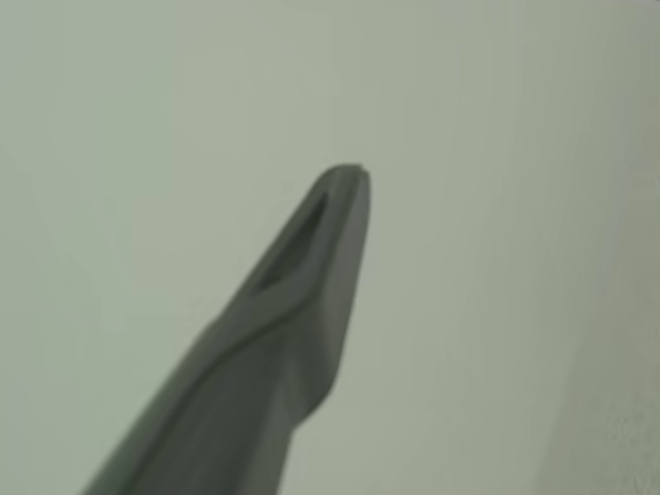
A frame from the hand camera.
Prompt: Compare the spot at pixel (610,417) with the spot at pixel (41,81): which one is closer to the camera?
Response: The spot at pixel (610,417) is closer to the camera.

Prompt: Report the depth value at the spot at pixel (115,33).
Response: About 769 mm.

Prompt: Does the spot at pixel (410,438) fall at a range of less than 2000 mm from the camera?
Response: Yes.

